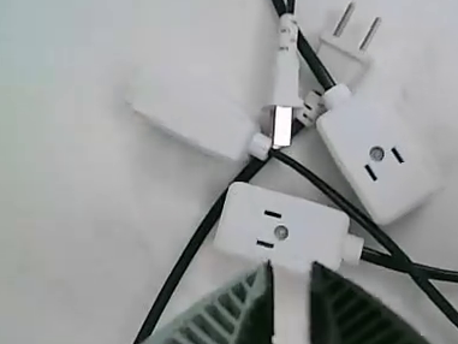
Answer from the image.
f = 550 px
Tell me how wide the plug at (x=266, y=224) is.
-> 2.5cm
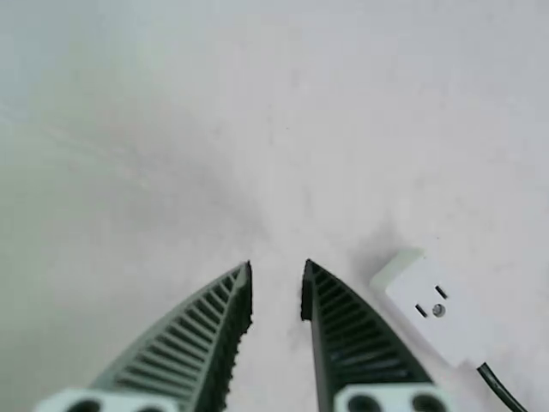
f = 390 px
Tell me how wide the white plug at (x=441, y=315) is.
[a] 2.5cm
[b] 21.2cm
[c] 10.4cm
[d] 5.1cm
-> [a]
